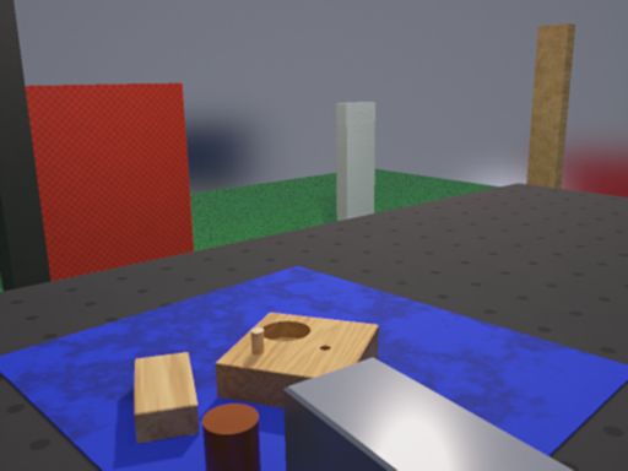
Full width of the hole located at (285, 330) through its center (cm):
3.1
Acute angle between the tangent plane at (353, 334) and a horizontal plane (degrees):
0
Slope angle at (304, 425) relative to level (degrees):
90
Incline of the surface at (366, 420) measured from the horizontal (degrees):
0
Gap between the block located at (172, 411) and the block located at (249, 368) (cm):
1.3
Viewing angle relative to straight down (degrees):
75
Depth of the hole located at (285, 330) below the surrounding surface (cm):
1.1
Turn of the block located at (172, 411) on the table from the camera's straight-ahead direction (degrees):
16
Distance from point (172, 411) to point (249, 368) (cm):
4.7
